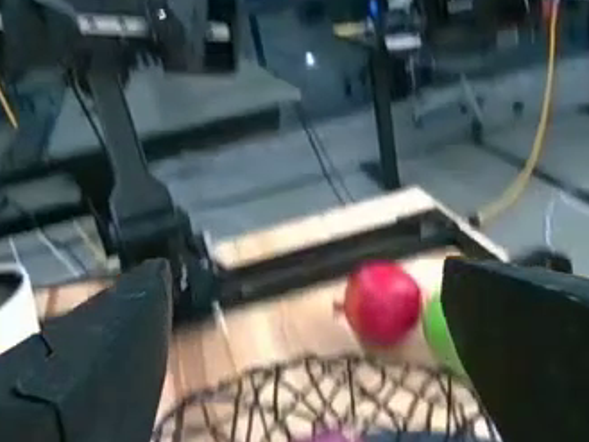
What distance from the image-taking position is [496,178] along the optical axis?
10.045 ft

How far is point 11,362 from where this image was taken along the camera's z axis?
65 millimetres

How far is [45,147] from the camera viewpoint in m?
1.149

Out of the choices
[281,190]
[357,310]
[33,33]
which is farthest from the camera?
[281,190]

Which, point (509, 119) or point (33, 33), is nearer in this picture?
point (33, 33)

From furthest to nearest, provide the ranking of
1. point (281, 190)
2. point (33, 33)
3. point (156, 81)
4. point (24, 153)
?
point (281, 190) → point (156, 81) → point (24, 153) → point (33, 33)

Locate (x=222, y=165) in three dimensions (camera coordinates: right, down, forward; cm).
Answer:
(-48.4, -37.5, 384.6)

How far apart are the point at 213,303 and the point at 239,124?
45.6 centimetres

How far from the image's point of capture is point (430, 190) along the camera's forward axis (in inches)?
120.12

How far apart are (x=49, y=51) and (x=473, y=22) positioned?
94.55 inches

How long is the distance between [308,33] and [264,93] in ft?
9.444

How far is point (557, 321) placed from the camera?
3.08 inches

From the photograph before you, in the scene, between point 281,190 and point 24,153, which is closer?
point 24,153

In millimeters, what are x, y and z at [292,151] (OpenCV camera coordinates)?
(-18, -474, 3891)

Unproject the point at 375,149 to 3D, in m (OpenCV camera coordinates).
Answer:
(0.495, -0.451, 3.632)

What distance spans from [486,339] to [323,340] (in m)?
0.557

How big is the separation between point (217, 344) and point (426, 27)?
7.146 feet

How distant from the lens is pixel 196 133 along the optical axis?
3.442 feet

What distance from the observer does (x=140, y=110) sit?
116.6 centimetres

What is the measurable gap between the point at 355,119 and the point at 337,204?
49.54 inches

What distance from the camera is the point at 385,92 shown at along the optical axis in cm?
291.4

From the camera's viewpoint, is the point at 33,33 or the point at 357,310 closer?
the point at 33,33

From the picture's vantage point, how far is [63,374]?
2.42 inches
